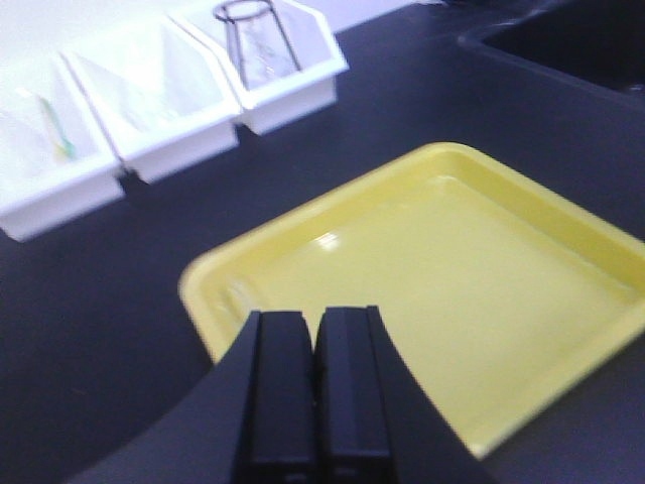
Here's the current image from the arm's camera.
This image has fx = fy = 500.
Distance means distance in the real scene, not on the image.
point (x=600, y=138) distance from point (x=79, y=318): 0.569 meters.
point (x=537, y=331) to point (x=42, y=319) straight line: 0.438 meters.
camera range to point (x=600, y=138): 0.548 meters.
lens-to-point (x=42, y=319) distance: 0.474 meters.
